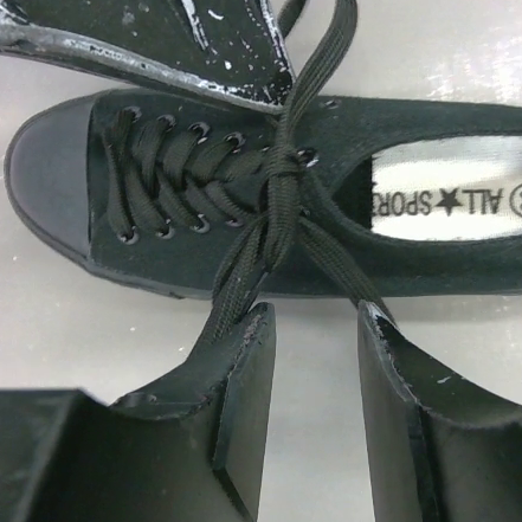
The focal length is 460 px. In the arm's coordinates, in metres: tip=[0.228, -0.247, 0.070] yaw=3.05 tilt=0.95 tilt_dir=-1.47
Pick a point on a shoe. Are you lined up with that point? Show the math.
Shoe: at (156, 30)
Where the gripper would land, going straight down: (350, 305)
Error right in the image: about -0.023 m
Error up in the image: about 0.070 m
Image right, in the arm's axes = (cos(yaw), sin(yaw)) = (cos(3.05), sin(3.05)) = (-0.996, 0.091)
Image up, in the arm's axes = (-sin(yaw), cos(yaw)) = (-0.091, -0.996)
Move = error right * image right + error up * image up = -0.023 * (-0.996, 0.091) + 0.070 * (-0.091, -0.996) = (0.017, -0.072) m
Target = tip + move = (0.228, -0.247) + (0.017, -0.072) = (0.245, -0.319) m
Length of the move = sqrt(0.017^2 + (-0.072)^2) = 0.074 m
Lined up (within 0.02 m)? 0.074 >= 0.02, so no
